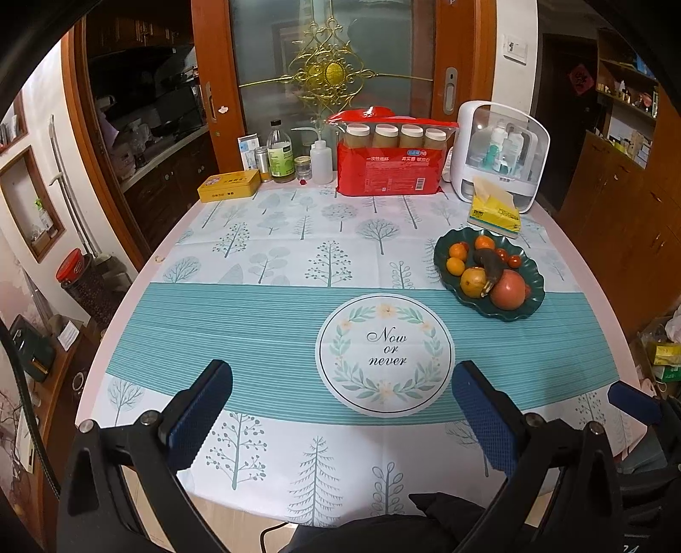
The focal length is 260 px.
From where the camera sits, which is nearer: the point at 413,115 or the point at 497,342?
the point at 497,342

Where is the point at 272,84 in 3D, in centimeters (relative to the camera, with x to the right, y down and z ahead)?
(-20.5, -63.1, 60.5)

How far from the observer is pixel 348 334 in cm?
38.4

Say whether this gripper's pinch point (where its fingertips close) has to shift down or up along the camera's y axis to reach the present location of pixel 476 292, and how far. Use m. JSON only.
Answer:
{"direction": "up", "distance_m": 0.028}

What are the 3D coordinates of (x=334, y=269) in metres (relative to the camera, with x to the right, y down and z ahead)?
(-0.008, -0.036, 0.478)

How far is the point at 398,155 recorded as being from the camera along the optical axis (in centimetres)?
56.4

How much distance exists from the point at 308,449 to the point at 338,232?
426mm

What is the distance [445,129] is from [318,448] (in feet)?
2.333

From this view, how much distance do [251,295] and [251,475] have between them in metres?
0.295

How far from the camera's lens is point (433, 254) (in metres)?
0.500

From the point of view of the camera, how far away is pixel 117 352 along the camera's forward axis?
0.353 metres

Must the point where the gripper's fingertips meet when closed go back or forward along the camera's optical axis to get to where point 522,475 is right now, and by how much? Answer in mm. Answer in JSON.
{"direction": "back", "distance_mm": 87}

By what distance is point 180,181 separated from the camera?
59.39 inches

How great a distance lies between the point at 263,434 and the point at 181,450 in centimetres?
25.9

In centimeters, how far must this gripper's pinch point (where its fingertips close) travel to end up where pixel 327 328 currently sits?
26.4

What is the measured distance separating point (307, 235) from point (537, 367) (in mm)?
512

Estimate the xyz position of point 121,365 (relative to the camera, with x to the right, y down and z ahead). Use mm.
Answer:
(-391, 139, 336)

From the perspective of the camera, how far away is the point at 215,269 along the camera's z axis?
1.614 feet

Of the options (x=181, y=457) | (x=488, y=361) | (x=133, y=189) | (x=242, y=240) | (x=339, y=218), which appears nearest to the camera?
(x=181, y=457)

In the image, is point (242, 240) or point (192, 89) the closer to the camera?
point (242, 240)

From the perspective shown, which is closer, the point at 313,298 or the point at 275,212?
the point at 313,298

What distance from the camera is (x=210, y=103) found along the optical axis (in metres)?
0.622

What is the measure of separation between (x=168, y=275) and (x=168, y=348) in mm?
199

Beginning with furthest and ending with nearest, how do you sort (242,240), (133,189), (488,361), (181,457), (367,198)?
(133,189)
(367,198)
(242,240)
(488,361)
(181,457)

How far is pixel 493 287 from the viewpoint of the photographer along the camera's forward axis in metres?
0.380

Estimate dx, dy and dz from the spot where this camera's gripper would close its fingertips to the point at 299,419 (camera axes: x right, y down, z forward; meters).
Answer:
(-0.049, 0.130, 0.168)

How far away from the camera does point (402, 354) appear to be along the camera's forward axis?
357 mm
